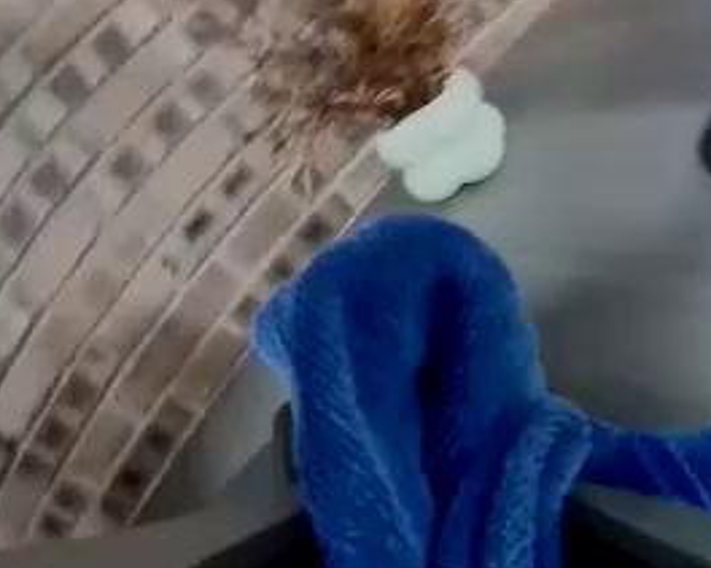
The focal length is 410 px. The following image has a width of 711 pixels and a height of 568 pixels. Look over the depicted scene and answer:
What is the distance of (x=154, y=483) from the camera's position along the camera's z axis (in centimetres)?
56.2

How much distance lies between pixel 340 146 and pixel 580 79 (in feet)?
1.164

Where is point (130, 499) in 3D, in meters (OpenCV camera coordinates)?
(-0.345, 0.315, 0.552)

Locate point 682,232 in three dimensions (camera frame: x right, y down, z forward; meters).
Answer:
(0.153, -0.024, 0.152)

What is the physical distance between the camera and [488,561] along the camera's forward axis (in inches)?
2.49

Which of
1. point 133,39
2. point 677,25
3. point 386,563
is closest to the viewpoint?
point 386,563

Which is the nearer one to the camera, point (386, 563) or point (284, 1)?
point (386, 563)

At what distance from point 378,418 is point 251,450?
0.294m

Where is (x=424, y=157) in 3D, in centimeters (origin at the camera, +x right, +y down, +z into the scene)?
(5.4, -10.5, 32.2)

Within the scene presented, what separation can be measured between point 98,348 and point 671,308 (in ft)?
1.994

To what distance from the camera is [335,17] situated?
0.237m

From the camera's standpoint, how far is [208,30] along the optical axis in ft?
1.593

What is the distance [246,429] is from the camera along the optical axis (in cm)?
36.0

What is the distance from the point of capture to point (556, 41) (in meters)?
0.430

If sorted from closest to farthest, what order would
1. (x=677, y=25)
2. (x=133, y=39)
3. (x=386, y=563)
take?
(x=386, y=563) < (x=677, y=25) < (x=133, y=39)

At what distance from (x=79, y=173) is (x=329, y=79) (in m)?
0.370

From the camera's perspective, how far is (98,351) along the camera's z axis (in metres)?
0.513

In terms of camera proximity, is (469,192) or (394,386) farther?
(469,192)

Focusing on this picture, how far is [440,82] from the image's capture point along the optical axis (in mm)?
283

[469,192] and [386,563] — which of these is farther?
[469,192]

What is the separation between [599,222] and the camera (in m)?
0.199

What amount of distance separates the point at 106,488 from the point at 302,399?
0.649m

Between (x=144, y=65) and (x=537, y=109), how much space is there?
18.67 inches
